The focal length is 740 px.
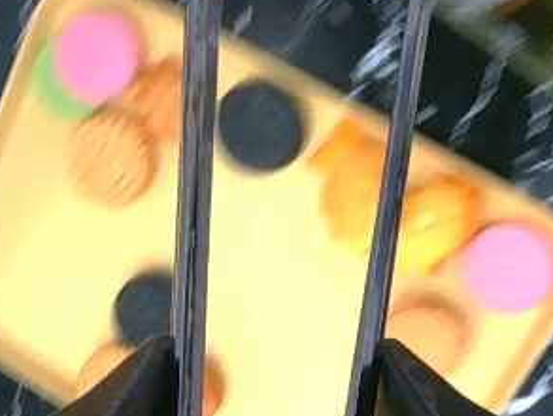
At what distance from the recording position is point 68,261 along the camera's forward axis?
417mm

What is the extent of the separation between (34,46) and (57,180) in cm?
7.2

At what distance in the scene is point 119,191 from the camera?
1.293ft

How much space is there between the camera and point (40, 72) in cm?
39.7

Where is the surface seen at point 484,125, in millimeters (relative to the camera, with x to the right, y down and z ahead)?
(99, -39, 354)

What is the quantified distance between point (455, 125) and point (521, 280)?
0.262 feet

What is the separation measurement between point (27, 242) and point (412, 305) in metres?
0.219

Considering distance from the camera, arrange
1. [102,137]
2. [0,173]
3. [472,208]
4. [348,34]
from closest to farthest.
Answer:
1. [472,208]
2. [348,34]
3. [102,137]
4. [0,173]

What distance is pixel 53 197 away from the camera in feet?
1.359

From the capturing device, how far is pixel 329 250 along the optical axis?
0.377 meters

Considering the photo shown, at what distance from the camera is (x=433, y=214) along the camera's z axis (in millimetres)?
346

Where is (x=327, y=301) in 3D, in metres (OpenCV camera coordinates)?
(0.026, 0.049, 0.380)

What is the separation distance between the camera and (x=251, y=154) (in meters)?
0.370

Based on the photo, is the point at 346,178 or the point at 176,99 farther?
the point at 176,99

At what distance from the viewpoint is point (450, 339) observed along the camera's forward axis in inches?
13.85

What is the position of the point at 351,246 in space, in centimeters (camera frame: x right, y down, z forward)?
(3.7, 1.9, 36.1)

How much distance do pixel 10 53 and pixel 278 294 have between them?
199mm

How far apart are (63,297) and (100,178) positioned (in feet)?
0.253

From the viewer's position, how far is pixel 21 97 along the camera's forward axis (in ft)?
1.343

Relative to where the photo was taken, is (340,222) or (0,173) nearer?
(340,222)

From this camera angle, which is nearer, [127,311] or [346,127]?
[346,127]

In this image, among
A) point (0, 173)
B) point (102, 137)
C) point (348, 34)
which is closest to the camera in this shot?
point (348, 34)

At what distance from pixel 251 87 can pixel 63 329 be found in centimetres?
17.9
